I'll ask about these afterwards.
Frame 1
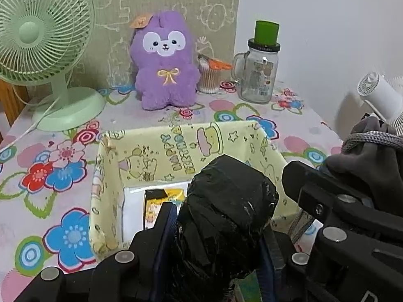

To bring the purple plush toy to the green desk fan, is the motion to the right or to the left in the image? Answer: left
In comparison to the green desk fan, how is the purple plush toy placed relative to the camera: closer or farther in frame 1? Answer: farther
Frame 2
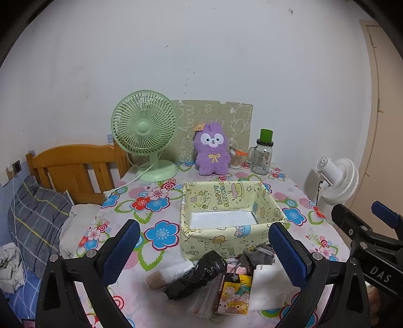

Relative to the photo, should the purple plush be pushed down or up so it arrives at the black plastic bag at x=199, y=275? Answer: down
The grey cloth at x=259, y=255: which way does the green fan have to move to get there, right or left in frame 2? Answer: right
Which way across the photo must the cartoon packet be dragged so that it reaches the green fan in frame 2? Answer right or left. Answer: left
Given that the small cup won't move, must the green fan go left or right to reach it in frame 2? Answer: right
